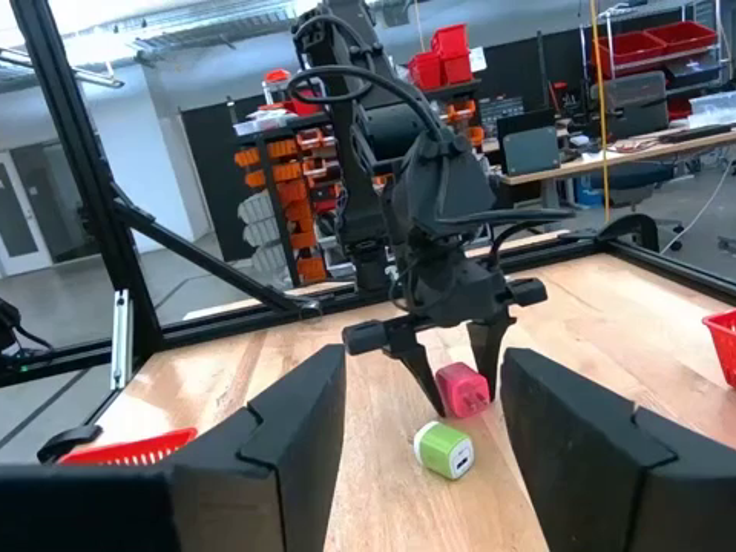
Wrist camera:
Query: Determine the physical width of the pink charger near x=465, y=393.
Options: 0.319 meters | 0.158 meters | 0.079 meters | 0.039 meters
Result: 0.039 meters
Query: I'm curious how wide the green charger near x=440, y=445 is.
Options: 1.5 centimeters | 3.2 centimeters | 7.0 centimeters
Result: 3.2 centimeters
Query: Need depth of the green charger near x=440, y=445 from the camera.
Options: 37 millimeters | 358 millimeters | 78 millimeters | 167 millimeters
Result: 358 millimeters
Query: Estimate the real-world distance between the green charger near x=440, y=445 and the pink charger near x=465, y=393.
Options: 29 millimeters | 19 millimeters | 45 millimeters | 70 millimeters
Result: 70 millimeters
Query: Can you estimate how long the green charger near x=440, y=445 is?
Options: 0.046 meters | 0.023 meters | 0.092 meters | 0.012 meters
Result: 0.046 meters
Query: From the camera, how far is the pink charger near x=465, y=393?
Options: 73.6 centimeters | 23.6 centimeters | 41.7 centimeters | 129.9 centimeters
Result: 41.7 centimeters
